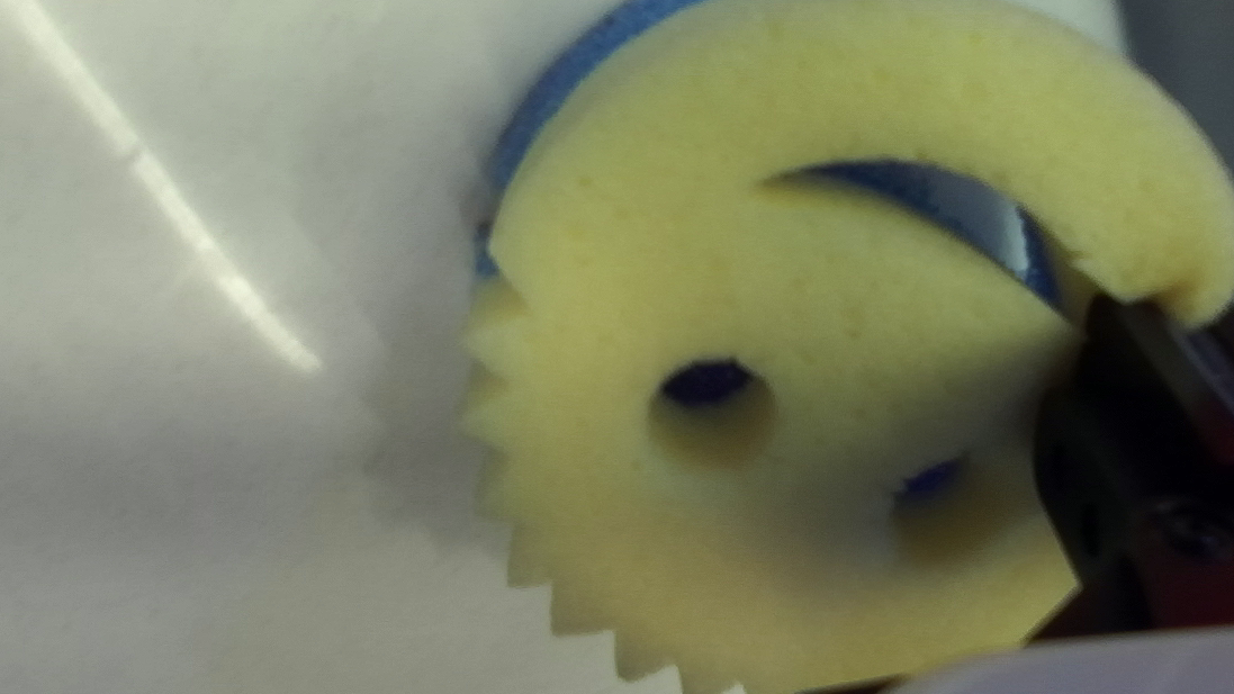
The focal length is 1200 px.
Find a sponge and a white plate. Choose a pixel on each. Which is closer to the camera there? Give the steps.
Sponge: at (768, 278), depth ≈ 14.1 cm
White plate: at (46, 659), depth ≈ 18.1 cm
Depths: 14.1 < 18.1
Closer to the camera: sponge
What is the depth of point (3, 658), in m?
0.179
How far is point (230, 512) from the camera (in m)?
0.179
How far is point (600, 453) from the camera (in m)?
0.151
